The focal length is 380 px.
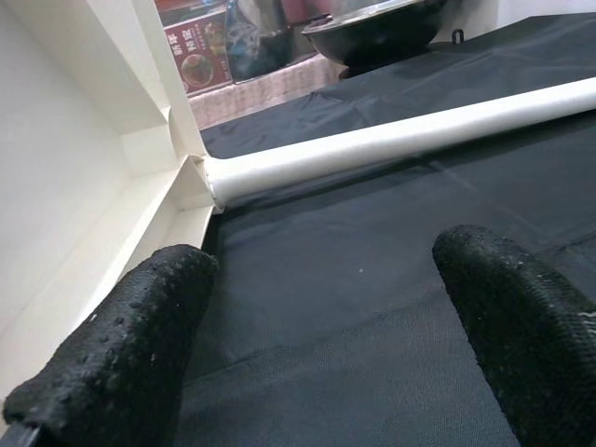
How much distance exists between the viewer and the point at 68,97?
23.0cm

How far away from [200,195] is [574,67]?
0.49 meters

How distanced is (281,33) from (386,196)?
0.91m

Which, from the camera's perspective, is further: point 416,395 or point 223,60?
point 223,60

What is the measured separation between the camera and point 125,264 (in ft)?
0.59

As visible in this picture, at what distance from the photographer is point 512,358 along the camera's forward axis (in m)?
0.07

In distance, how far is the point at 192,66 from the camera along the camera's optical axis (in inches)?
41.21

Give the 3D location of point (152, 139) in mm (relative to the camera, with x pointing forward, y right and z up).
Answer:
(274, -109, 61)

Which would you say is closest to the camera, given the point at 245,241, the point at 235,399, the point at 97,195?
the point at 235,399

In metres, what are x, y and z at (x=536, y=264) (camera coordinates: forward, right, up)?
(0.072, 0.045, -0.008)

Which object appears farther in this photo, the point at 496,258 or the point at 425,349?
the point at 425,349

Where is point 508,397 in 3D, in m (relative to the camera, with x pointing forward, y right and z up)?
(0.073, 0.041, -0.034)

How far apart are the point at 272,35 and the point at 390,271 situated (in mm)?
998

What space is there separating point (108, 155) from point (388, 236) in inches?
8.16

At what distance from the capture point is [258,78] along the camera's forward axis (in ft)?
3.50

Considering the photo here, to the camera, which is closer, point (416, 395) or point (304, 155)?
point (416, 395)

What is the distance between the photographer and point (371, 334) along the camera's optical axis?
20.9 centimetres

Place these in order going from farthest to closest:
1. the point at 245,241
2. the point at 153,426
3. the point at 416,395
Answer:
the point at 245,241
the point at 416,395
the point at 153,426

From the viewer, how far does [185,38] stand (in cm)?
101.6

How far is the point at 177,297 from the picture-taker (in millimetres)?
78

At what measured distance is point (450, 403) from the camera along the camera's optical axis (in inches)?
6.52

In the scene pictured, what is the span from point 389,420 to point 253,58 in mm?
1066

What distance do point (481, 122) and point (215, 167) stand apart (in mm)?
245
